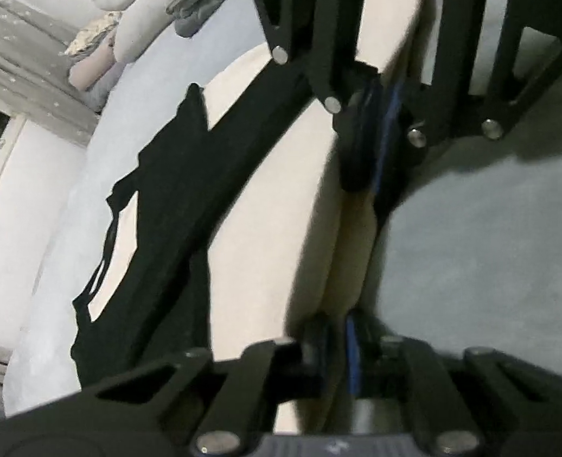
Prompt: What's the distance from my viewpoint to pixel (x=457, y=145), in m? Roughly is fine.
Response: 0.15

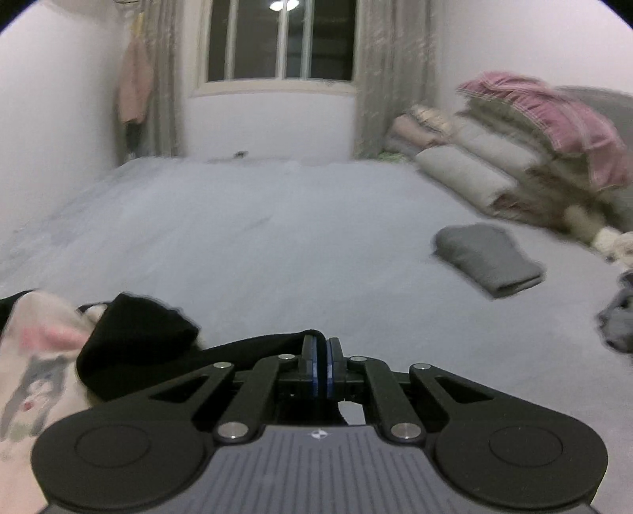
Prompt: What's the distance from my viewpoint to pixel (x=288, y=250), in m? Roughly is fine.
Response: 0.48

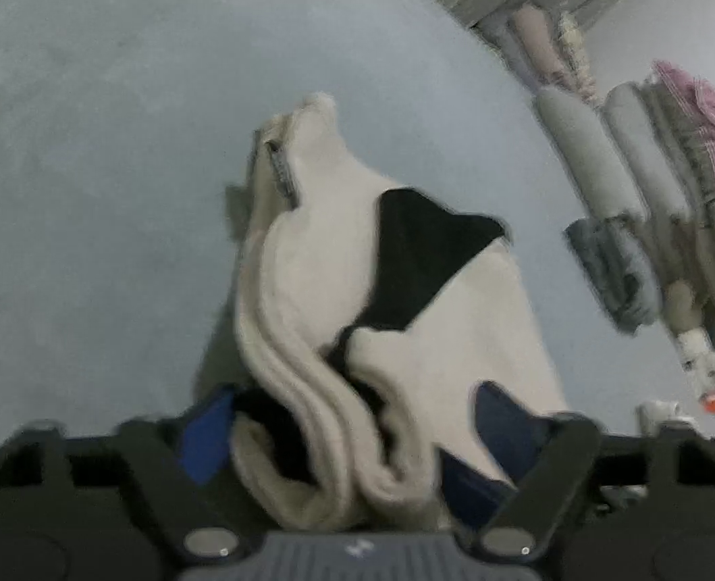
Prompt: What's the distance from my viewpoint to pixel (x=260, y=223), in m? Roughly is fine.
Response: 0.20

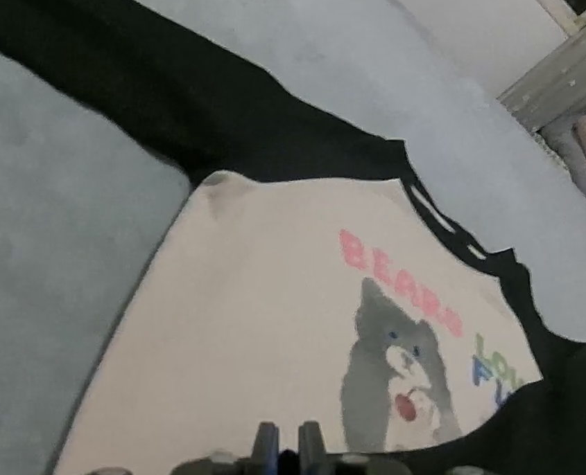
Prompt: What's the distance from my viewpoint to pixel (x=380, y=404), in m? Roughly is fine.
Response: 0.22

